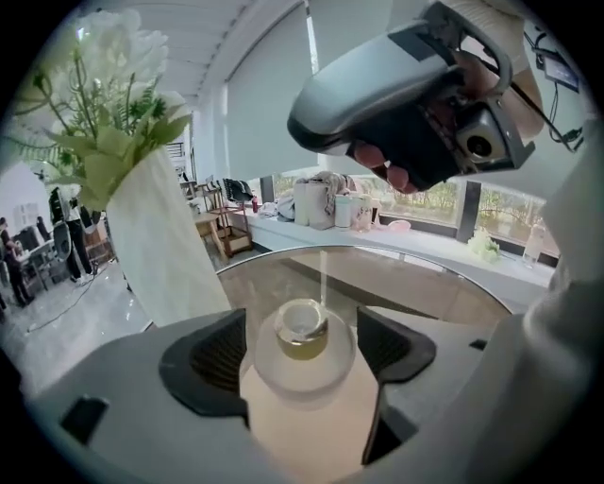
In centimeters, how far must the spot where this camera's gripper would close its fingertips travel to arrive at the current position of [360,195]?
67.9

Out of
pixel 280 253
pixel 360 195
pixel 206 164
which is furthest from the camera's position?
pixel 206 164

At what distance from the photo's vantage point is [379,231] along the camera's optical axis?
695 millimetres

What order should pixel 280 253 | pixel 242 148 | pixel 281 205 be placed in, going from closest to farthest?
pixel 280 253
pixel 281 205
pixel 242 148

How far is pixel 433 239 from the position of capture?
0.55m

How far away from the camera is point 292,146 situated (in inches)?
39.36

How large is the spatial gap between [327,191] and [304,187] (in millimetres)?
138

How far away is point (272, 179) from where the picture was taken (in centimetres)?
151.9

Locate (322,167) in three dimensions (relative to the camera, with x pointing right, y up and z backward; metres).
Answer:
(0.133, 0.496, -0.905)

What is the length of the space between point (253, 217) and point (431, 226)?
4.510 ft

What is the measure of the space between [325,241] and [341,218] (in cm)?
15.5

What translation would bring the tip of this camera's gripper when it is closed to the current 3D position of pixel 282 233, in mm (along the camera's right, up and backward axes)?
(-159, 109, -945)

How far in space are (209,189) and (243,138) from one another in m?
0.84

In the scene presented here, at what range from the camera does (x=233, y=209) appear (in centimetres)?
136.4

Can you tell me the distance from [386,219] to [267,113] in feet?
4.58

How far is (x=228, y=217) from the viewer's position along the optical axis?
1.92 m

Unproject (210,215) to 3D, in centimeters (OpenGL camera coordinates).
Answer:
(-89.8, 24.8, -124.0)

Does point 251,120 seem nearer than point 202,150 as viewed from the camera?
Yes

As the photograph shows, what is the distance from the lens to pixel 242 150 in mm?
1540

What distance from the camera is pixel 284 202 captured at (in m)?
0.91

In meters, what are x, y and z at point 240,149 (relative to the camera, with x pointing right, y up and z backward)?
(-0.810, 1.173, -1.573)

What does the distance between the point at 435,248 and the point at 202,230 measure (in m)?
1.50

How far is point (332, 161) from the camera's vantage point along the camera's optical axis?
848 millimetres

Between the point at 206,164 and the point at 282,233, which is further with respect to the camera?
the point at 206,164

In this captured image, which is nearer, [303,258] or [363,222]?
[303,258]

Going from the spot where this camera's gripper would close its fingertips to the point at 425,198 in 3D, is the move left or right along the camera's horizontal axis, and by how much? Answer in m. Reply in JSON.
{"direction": "right", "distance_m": 0.819}
